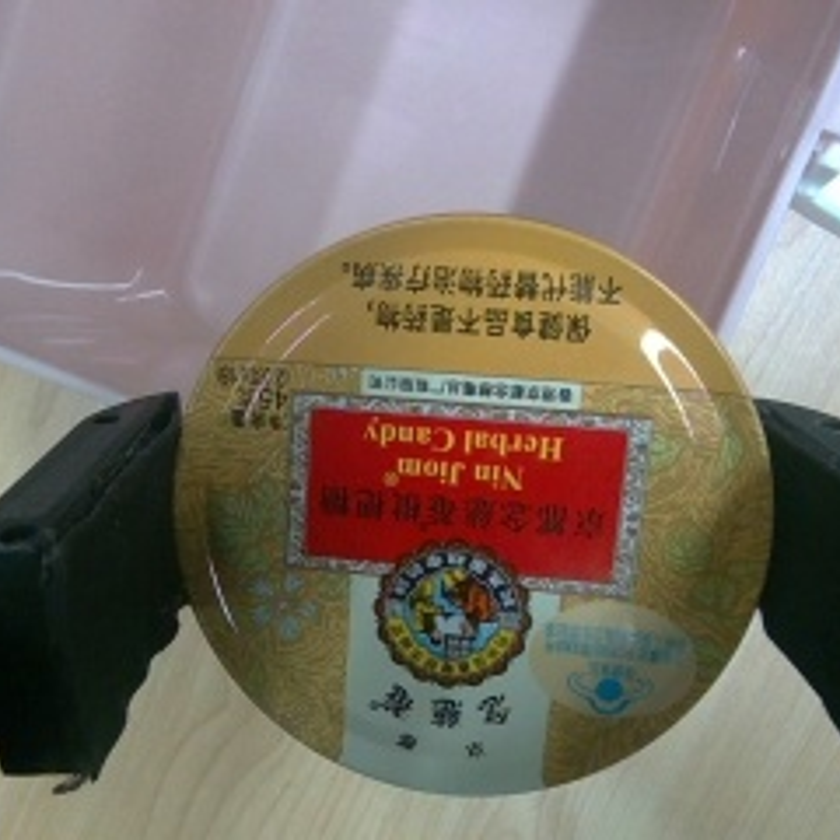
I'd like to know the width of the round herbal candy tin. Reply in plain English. It measures about 6.7 centimeters.
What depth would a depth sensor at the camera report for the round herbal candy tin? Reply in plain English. It's roughly 8.4 centimeters from the lens.
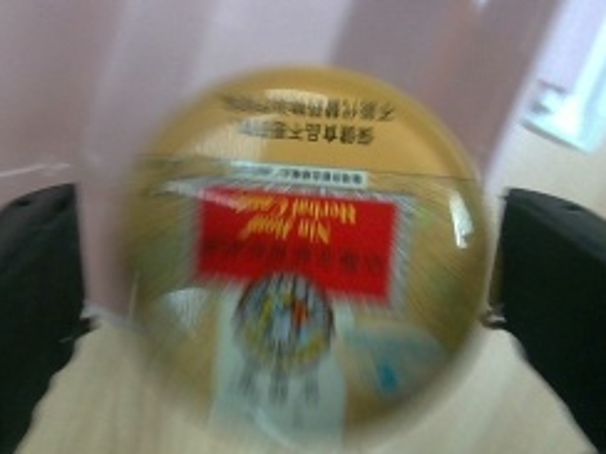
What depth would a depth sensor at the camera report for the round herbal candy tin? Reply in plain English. It's roughly 9.0 centimeters from the lens.
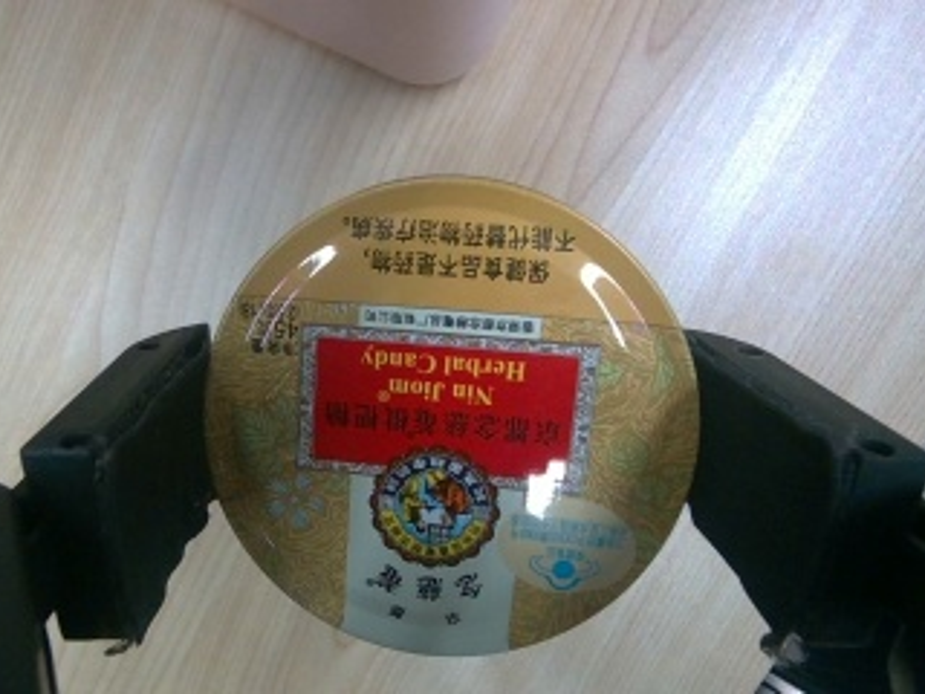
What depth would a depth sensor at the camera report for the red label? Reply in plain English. It's roughly 8.4 centimeters from the lens.
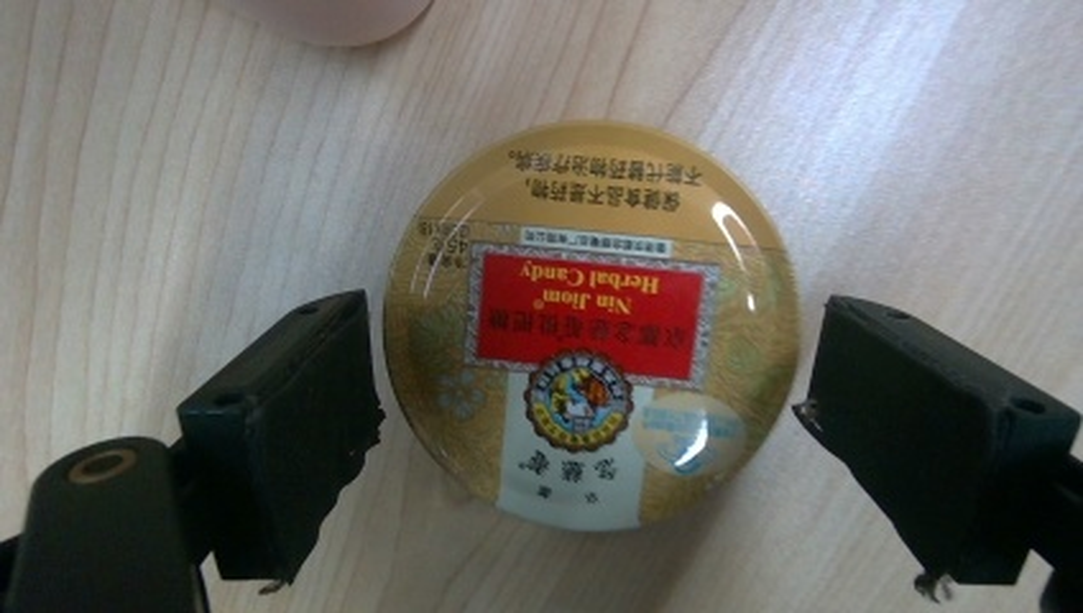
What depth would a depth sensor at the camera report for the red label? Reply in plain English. It's roughly 9.4 centimeters from the lens.
